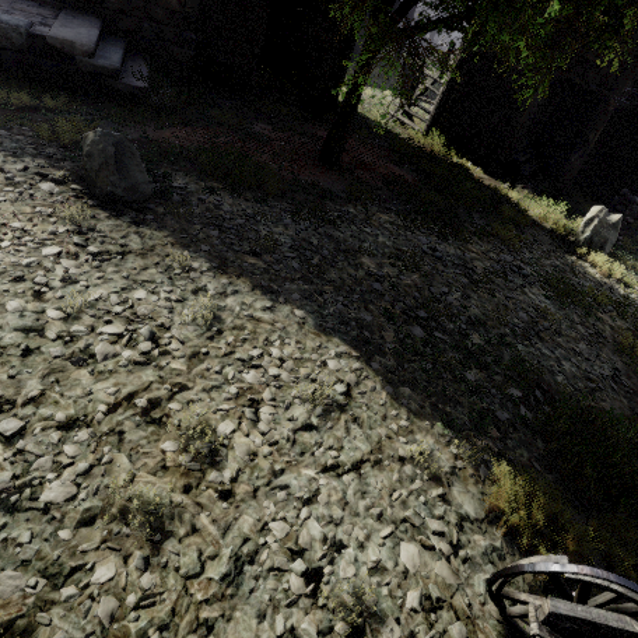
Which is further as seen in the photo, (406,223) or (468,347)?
(406,223)

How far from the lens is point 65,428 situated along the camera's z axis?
391 centimetres

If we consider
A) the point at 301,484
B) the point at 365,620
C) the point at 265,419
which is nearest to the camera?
the point at 365,620

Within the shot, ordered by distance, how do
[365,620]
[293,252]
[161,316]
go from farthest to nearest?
[293,252]
[161,316]
[365,620]

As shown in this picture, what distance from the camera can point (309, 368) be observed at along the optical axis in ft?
17.5

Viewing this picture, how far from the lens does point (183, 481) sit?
12.8 feet

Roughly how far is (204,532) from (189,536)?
0.11 meters

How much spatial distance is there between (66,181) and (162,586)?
5796 mm

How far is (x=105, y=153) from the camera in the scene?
20.7ft

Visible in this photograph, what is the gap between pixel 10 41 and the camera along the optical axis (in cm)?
889

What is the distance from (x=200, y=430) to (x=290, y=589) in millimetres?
1471

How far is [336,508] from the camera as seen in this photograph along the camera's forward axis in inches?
163

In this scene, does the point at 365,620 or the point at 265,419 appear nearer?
the point at 365,620

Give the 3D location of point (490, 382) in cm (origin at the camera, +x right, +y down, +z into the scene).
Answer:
(240, 85, 621)

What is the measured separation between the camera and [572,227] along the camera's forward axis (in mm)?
12809

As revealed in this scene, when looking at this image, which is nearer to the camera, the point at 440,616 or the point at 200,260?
the point at 440,616

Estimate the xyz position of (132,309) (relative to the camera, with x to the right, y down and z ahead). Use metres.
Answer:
(-2.06, -0.14, 5.15)

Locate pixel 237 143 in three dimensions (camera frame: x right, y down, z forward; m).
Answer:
(-1.87, -4.09, 10.06)

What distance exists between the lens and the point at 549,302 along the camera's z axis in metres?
8.89

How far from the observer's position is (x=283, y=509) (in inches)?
157

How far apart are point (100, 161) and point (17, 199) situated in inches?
44.4

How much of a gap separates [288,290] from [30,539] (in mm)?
3916

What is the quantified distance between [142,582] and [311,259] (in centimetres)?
487
